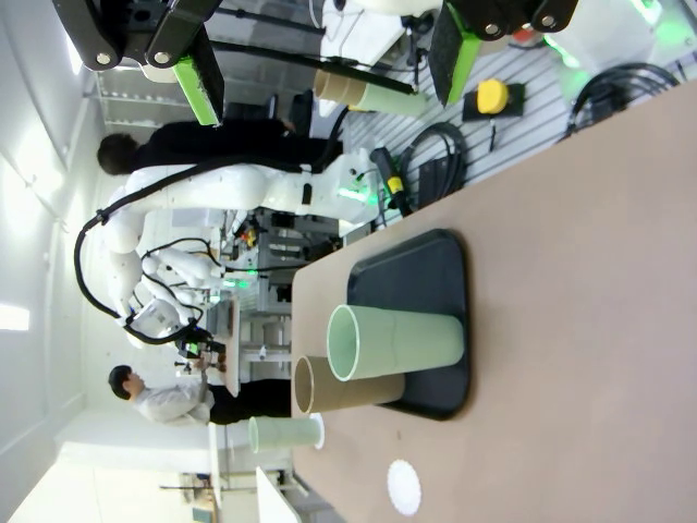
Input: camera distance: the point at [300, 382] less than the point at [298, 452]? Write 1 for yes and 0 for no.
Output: 1
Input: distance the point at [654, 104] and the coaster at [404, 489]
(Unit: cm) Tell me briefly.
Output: ~62.4 cm
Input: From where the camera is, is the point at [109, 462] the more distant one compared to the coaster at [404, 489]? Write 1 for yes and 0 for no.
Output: 1
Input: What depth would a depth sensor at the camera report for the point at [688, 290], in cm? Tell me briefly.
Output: Its depth is about 23.5 cm.
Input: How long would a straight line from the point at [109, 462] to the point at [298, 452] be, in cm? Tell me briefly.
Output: Best guess: 332.9 cm.
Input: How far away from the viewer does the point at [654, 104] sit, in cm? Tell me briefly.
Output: Somewhere near 26.4 cm.
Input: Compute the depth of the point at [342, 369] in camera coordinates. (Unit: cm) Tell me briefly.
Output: 45.9 cm or so.
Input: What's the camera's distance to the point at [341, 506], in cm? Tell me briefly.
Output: Around 75.4 cm.
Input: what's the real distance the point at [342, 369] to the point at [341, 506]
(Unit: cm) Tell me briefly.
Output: Just about 51.2 cm.
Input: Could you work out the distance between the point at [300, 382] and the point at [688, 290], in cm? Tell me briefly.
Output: roughly 53.5 cm
